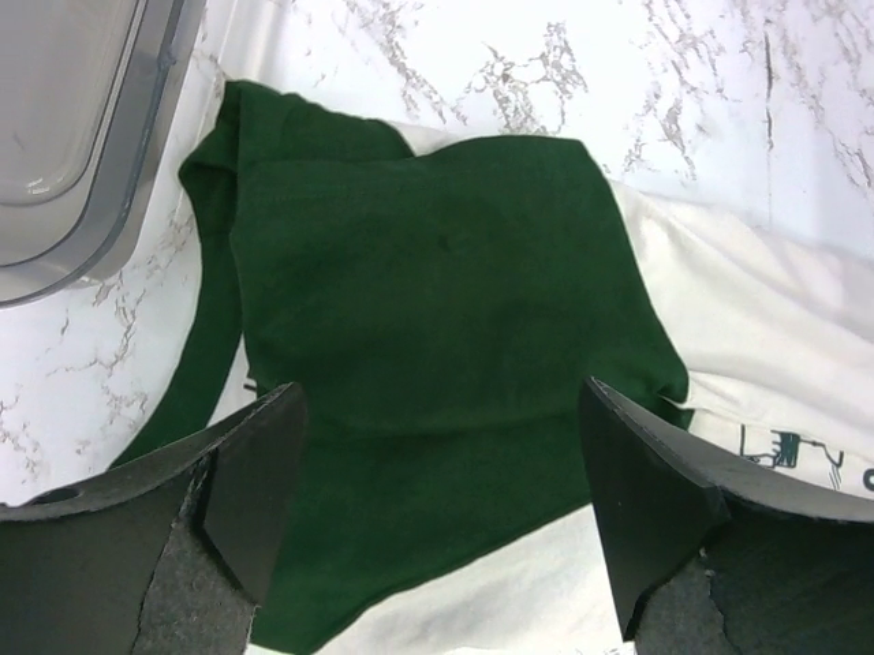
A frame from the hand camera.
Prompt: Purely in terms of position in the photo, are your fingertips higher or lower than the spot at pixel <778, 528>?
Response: higher

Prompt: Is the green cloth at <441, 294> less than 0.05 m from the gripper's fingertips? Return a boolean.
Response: false

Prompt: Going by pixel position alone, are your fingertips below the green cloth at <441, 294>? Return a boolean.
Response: true

